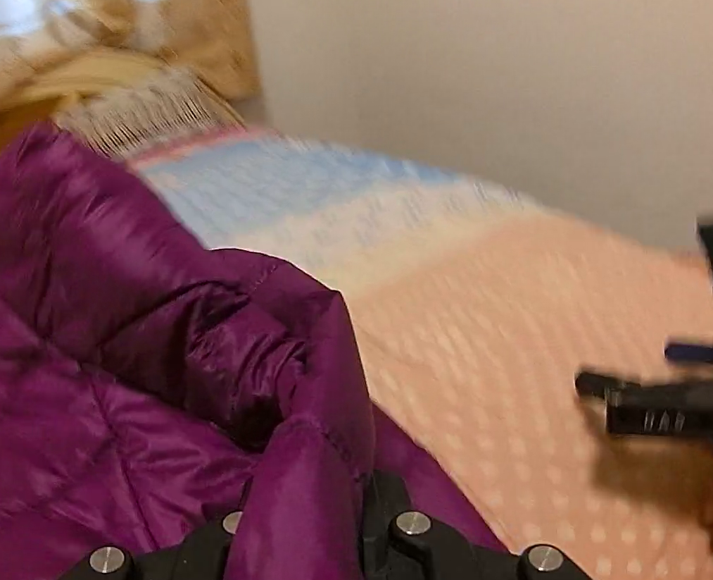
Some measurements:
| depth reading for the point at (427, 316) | 38 centimetres. |
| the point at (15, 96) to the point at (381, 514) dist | 184 centimetres. |
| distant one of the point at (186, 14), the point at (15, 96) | The point at (186, 14). |
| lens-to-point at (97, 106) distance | 131 centimetres. |
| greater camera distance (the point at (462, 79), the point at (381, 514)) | The point at (462, 79). |
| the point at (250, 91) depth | 174 centimetres. |
